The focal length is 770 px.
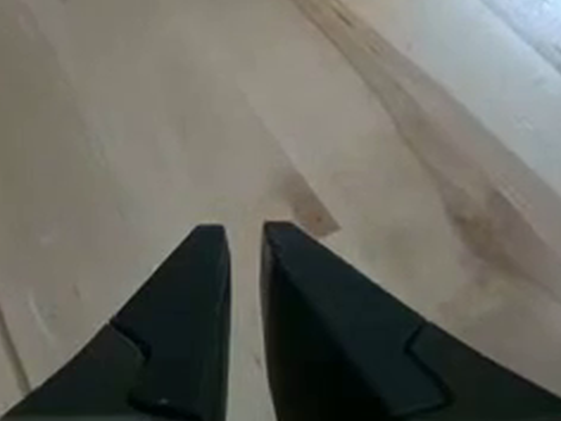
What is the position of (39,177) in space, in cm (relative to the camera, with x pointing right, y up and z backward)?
(-6.6, 0.9, -20.8)

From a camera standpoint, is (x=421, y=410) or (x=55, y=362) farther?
(x=55, y=362)

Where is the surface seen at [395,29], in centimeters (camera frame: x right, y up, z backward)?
(3.6, 5.7, -24.8)

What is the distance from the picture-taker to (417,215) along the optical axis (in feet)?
0.689

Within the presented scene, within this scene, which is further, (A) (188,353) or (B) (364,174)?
(B) (364,174)

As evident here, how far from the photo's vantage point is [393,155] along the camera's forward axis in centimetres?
22.0

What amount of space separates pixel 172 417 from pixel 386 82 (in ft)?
0.616

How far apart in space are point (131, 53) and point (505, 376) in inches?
7.40

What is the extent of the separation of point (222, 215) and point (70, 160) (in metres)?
0.046

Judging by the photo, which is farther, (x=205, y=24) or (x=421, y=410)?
(x=205, y=24)

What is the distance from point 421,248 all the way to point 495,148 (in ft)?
0.134

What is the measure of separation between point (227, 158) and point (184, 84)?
0.030 metres

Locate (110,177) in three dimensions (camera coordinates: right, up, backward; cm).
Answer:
(-4.7, 0.9, -20.9)

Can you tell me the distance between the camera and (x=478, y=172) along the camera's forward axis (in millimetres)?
219

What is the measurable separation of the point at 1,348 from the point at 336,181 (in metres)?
0.096

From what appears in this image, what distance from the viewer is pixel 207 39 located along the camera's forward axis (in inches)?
9.45

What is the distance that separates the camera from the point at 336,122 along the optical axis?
225 mm

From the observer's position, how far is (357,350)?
7.2 centimetres

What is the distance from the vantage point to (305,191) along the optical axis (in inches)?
8.33

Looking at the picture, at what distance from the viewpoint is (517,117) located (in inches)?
9.08

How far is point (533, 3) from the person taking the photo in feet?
0.847
